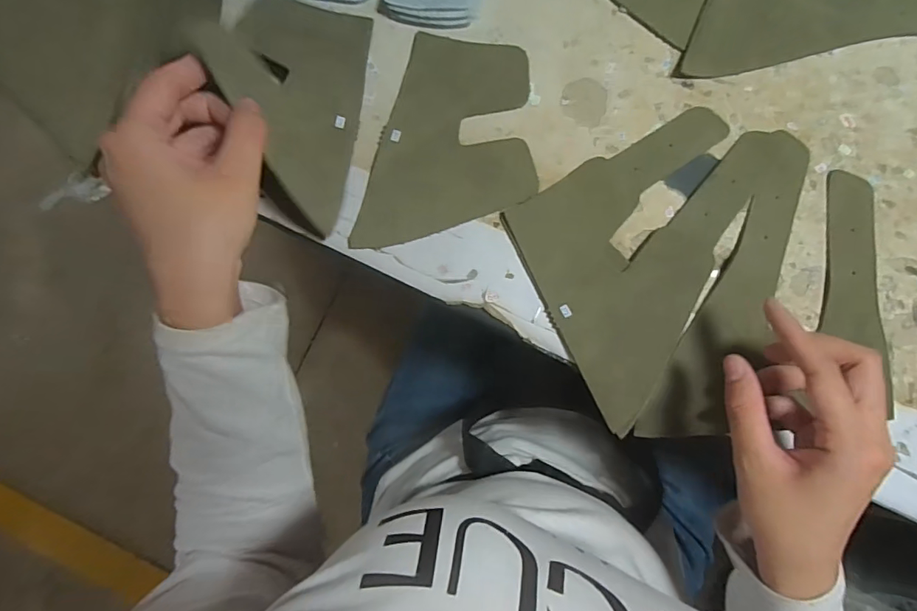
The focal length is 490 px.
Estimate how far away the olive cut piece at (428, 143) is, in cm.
32.8
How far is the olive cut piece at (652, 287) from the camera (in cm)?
31.8
